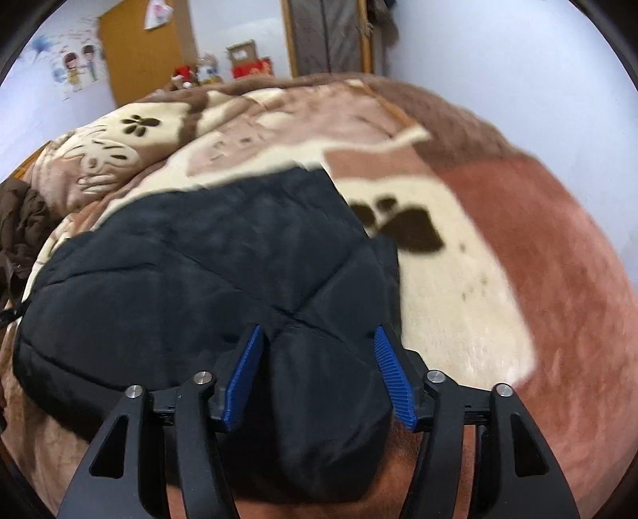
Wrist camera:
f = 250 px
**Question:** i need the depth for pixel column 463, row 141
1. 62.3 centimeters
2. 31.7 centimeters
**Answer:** 2.

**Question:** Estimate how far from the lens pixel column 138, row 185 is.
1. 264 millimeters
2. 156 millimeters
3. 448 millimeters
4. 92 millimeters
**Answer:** 3.

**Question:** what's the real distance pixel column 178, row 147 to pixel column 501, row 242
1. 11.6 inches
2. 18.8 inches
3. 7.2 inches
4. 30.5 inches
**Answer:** 4.

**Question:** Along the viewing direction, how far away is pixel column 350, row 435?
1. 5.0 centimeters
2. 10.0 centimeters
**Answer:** 2.

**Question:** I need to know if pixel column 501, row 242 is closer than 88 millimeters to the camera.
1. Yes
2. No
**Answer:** 2.

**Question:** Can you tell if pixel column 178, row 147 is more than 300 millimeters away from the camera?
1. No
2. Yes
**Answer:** 2.

